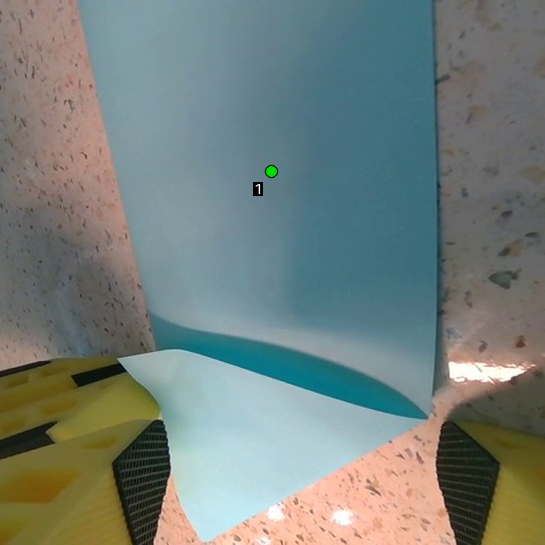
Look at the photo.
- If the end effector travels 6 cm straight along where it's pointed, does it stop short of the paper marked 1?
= nope
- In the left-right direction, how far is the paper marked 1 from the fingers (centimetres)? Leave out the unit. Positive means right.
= -0.7
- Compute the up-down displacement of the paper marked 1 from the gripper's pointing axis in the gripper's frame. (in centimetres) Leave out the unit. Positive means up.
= +5.0
